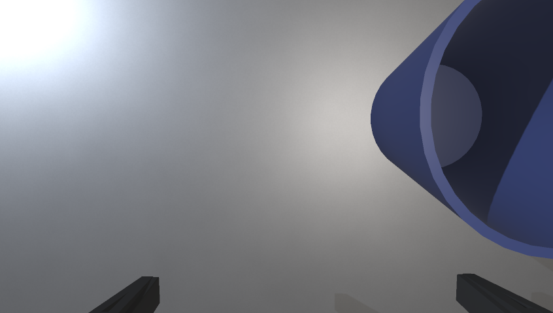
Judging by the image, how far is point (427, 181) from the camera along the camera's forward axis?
0.106 metres

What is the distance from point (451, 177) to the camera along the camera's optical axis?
16.4 cm

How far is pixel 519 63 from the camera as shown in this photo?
0.146 metres

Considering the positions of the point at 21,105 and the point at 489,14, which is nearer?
the point at 489,14

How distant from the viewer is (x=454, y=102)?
17.6 cm

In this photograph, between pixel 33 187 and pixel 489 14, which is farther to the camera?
pixel 33 187

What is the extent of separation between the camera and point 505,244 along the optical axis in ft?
0.321

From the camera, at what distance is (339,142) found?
0.592ft

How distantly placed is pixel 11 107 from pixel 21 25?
4.0 cm

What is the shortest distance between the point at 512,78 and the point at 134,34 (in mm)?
175

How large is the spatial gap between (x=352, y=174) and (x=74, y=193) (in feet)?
0.464

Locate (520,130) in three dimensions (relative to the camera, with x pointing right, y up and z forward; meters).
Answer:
(0.107, 0.011, 0.155)

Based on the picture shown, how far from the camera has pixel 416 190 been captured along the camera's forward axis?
7.23 inches

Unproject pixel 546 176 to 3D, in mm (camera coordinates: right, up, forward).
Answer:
(102, -8, 133)

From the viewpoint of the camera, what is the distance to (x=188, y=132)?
17.7 cm

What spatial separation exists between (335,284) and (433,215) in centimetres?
6.3

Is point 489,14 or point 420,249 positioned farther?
point 420,249
